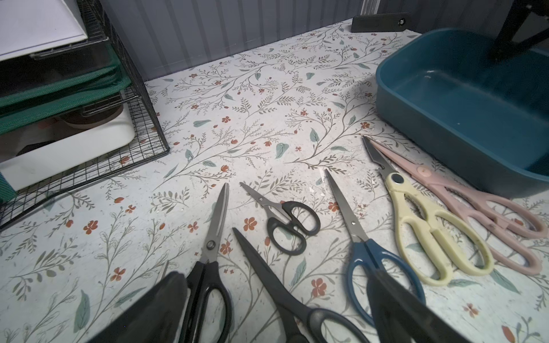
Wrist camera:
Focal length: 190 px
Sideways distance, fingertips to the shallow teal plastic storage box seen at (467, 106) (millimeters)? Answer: Close to 320mm right.
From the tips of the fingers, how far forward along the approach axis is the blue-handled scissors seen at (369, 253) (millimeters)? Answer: Around 77mm to go.
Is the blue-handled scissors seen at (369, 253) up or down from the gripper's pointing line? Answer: Shift down.
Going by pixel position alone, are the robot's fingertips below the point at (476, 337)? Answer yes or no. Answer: No.
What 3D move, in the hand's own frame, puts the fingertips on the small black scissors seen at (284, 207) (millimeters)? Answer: Move the gripper 13mm right, 56mm down and 129mm forward.
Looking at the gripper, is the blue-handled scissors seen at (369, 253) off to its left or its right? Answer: Hmm, right.
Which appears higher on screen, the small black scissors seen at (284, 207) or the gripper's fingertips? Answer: In the photo, the small black scissors seen at (284, 207) appears higher than the gripper's fingertips.
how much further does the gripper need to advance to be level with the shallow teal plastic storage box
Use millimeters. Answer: 265mm from the fingertips.
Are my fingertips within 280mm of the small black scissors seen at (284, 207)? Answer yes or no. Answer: yes
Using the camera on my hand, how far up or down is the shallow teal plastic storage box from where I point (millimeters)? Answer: Around 34mm up, I think.
